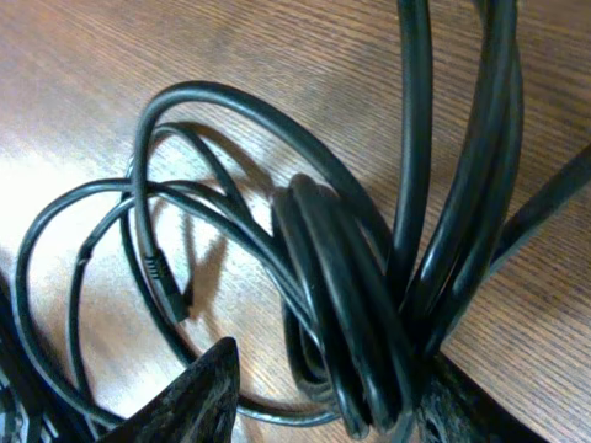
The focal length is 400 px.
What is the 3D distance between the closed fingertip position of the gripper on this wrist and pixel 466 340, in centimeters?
5.3

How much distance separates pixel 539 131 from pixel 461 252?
0.049 meters

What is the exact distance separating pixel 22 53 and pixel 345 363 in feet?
1.128

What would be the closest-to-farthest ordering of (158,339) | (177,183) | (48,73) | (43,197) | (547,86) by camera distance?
(547,86) < (177,183) < (158,339) < (48,73) < (43,197)

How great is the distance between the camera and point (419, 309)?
8.1 centimetres

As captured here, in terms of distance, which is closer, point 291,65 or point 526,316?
point 526,316

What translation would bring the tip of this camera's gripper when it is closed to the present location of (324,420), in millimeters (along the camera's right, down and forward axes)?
(4, 44, 62)

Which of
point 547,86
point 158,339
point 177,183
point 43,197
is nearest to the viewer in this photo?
point 547,86

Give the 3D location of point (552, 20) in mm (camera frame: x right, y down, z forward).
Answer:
(67, -52, 97)

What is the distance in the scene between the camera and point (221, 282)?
19.3 cm

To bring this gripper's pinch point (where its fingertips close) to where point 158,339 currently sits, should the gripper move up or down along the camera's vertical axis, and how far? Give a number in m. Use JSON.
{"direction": "down", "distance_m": 0.032}

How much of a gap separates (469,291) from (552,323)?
0.148 ft

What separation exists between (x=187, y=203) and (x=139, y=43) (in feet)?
0.315

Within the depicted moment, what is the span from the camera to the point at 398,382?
7.7 cm

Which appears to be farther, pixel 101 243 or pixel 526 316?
pixel 101 243

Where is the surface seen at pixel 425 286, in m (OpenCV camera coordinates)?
(0.027, 0.013, 0.080)

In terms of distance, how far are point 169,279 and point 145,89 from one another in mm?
100

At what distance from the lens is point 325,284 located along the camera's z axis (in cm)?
8.1

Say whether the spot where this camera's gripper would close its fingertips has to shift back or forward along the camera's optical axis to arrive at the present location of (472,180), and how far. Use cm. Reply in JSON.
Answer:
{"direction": "back", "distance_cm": 1.9}

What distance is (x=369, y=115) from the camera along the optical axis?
0.439ft

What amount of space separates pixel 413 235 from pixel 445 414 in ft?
0.115

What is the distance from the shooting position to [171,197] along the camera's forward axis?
18.9 centimetres

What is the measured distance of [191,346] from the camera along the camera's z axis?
21.4cm

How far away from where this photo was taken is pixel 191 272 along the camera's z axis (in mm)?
207

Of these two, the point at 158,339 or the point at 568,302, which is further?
the point at 158,339

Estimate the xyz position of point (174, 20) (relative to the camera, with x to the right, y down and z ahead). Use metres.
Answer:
(-0.057, -0.096, 0.194)

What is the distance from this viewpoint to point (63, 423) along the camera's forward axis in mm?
302
